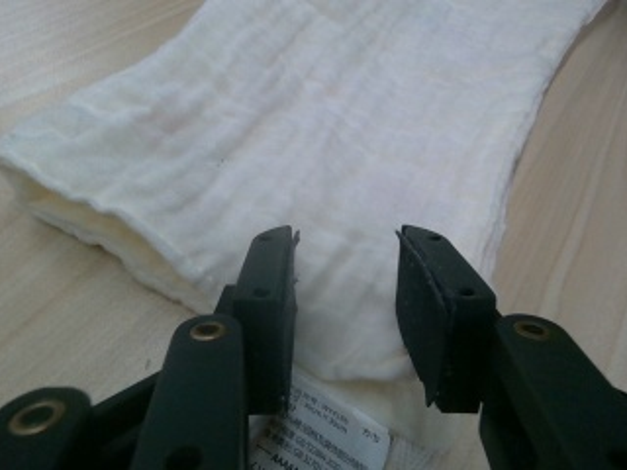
Pixel (x=40, y=447) is at a depth of 4.9 centimeters.
Pixel (x=302, y=161) is at a depth of 13.9 centimeters.
Pixel (x=241, y=93) is at a depth of 14.6 centimeters.
Pixel (x=28, y=83) is at a depth of 15.0 centimeters.
Pixel (x=251, y=288) is at a depth of 7.6 centimeters.
